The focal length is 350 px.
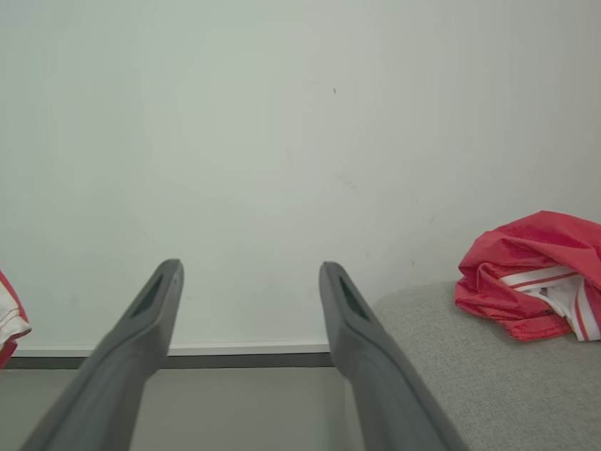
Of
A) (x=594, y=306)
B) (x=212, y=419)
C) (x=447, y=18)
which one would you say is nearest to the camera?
(x=594, y=306)

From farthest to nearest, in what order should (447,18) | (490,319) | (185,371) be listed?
(185,371) → (447,18) → (490,319)

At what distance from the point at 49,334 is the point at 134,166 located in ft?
1.67

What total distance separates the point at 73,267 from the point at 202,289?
11.67 inches

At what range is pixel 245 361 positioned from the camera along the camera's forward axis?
2.648ft

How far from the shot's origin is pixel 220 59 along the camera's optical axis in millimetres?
602

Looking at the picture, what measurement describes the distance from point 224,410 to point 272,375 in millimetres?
137

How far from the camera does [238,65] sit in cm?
60.6

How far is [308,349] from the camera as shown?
0.79 metres

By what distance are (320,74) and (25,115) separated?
558mm

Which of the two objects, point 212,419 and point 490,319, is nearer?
point 490,319

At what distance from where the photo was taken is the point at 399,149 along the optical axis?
663 mm

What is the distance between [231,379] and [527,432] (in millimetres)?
647

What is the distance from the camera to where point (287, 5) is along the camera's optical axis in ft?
1.90

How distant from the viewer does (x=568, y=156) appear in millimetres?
672

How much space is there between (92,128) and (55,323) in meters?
0.49

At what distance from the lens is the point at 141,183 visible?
2.185 feet

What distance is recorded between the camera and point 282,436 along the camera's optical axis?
0.64m

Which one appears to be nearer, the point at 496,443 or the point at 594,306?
the point at 496,443

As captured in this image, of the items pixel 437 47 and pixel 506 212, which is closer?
pixel 437 47

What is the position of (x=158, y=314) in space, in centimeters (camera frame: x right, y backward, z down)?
(-3.5, -8.1, 2.2)

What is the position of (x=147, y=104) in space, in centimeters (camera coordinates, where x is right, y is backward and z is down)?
(-27.8, -61.9, -22.1)

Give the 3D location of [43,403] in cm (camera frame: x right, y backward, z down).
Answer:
(-59.1, -70.1, 41.0)
